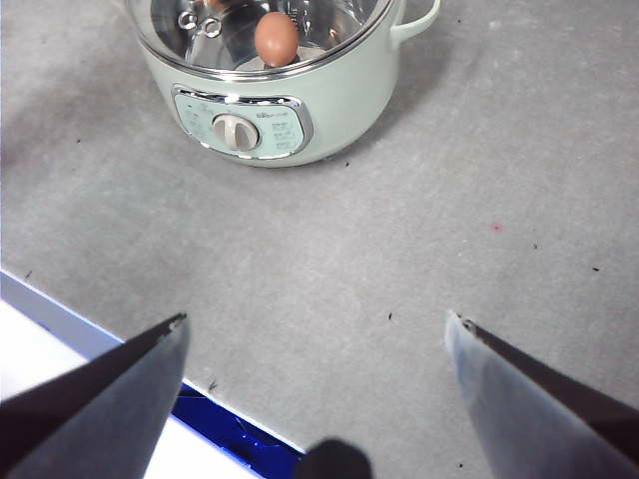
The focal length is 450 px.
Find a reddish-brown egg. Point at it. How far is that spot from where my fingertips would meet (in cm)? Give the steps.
Where the fingertips would meet: at (327, 324), depth ~ 13.4 cm
Reddish-brown egg: at (277, 38), depth ~ 42.5 cm
Ahead = object depth - fingertip depth = 42.5 - 13.4 = 29.1 cm
Right of the fingertips ~ -4.7 cm
Down from the fingertips ~ -21.4 cm
Straight-line distance = sqrt(ahead**2 + right**2 + down**2) = sqrt(29.1**2 + (-4.7)**2 + (-21.4)**2) = 36.4 cm
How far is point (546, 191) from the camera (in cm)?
43.3
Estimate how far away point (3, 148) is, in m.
0.50
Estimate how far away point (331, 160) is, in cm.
46.8
